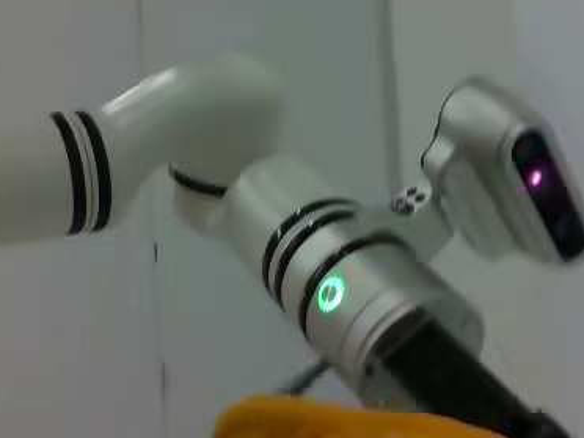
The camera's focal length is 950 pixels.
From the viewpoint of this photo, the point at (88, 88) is 1.3 meters away.
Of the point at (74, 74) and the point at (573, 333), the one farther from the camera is the point at (74, 74).
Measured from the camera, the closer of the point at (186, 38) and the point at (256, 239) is the point at (256, 239).
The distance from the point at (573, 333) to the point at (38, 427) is 0.7 meters.
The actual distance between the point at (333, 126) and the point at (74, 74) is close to 0.4 meters.
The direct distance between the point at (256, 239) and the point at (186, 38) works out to 0.9 meters.
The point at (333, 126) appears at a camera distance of 1.3 meters.
